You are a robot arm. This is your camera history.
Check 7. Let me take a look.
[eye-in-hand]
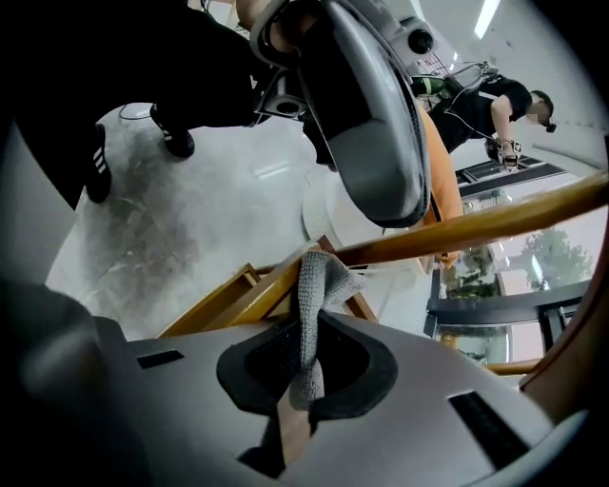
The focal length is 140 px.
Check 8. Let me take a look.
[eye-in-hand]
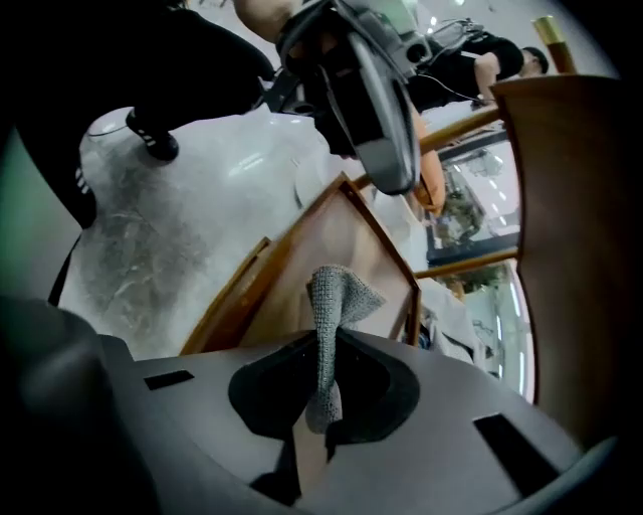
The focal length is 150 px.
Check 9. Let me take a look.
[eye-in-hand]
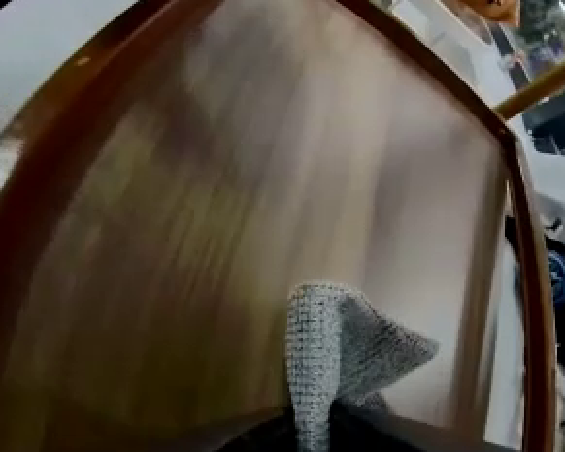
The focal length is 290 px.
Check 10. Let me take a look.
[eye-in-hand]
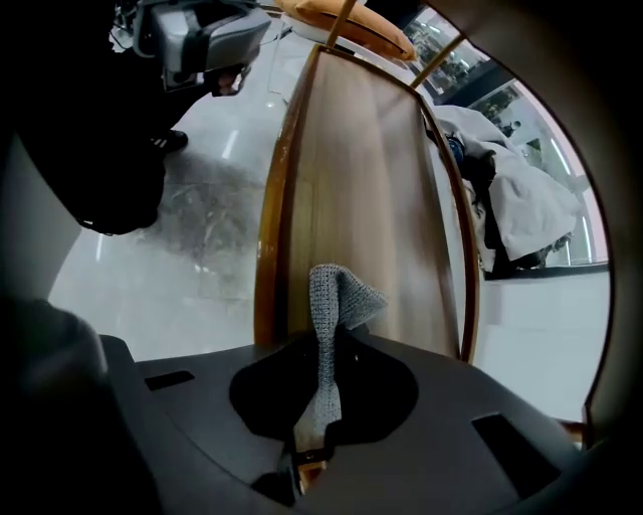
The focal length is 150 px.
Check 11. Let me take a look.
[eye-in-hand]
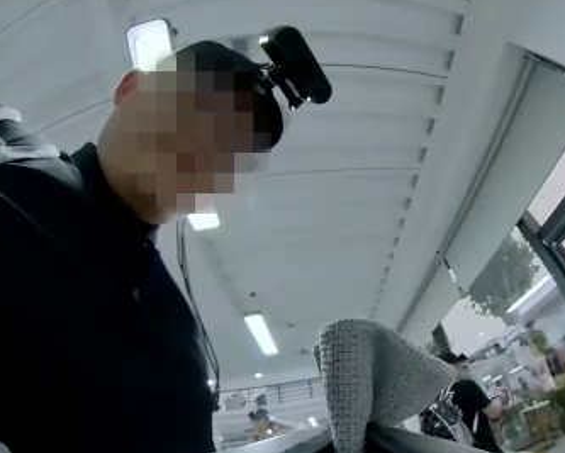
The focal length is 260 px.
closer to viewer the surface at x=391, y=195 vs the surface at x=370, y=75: The surface at x=370, y=75
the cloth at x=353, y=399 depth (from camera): 3.0 inches
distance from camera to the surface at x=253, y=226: 88.5 inches
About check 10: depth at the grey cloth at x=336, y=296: 3.9 inches
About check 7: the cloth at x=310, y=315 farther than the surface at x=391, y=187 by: 2.1 inches
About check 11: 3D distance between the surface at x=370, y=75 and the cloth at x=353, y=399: 69.9 inches
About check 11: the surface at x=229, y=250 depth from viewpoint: 94.7 inches
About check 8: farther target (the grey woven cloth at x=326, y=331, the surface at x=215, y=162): The surface at x=215, y=162
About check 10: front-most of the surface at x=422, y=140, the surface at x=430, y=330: The surface at x=430, y=330
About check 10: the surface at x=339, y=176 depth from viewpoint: 5.5 inches
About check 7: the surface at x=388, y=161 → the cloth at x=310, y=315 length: 3.8 inches
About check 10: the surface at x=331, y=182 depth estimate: 5.2 inches
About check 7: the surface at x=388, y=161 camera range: 1.4 inches
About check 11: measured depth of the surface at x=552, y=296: 36.5 inches
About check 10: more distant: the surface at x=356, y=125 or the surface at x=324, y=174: The surface at x=356, y=125
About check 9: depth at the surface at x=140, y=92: 4.1 inches
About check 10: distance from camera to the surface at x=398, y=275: 6.2 inches
